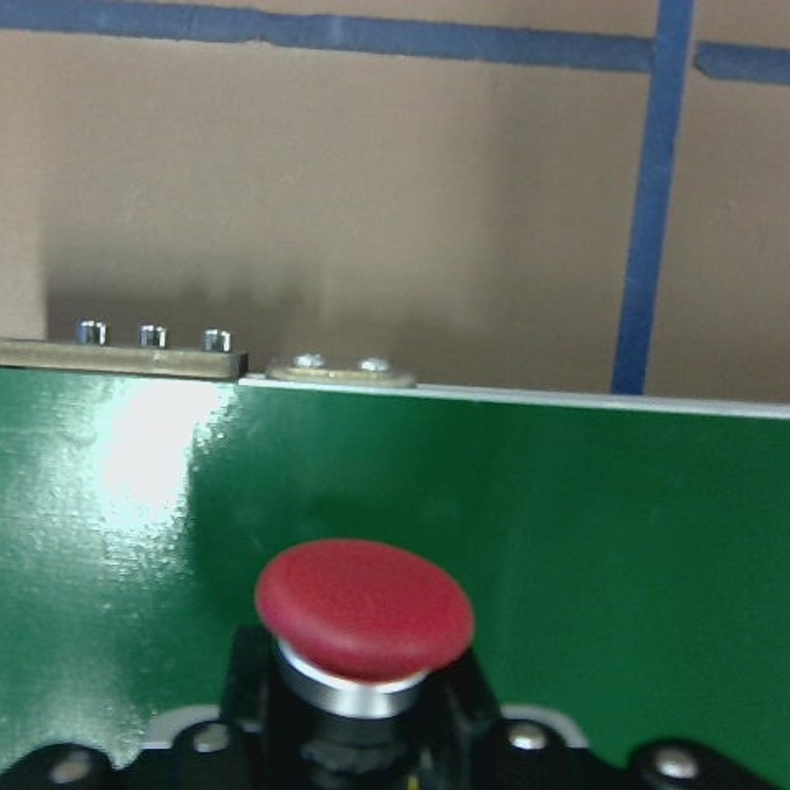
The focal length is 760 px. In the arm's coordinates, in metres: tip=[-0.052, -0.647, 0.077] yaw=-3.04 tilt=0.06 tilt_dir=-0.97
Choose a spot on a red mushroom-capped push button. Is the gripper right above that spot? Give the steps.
Red mushroom-capped push button: pixel (364, 609)
Going straight down, the gripper lands at: (349, 561)
Error right in the image ~ 0.000 m
Error up in the image ~ 0.025 m (as if seen from straight overhead; perspective puts the point's pixel below the landing spot)
Image right, in the arm's axes = (cos(yaw), sin(yaw)) = (cos(-3.04), sin(-3.04)) = (-0.995, -0.101)
Image up, in the arm's axes = (-sin(yaw), cos(yaw)) = (0.101, -0.995)
Move = error right * image right + error up * image up = 0.000 * (-0.995, -0.101) + 0.025 * (0.101, -0.995) = (0.003, -0.025) m
Target = tip + move = (-0.052, -0.647) + (0.003, -0.025) = (-0.049, -0.672) m
Distance to move = sqrt(0.003**2 + (-0.025)**2) = 0.025 m
Lined up (within 0.02 m)? 0.025 >= 0.02, so no
